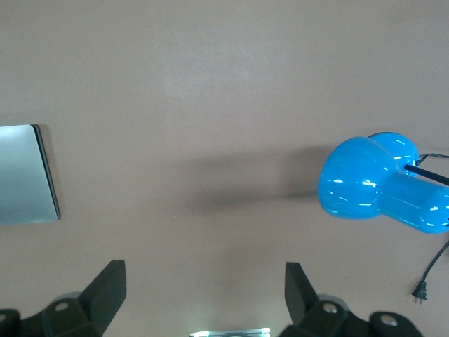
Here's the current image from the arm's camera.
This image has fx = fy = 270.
Question: how far left or right do the fingers have to go to be in line with the blue desk lamp located at (370, 179)
Report lengths in cm. Round it.
Answer: right: 18

Question: how far till the fingertips are even with the blue desk lamp located at (370, 179)
Report lengths in cm. Round it.
Answer: 15

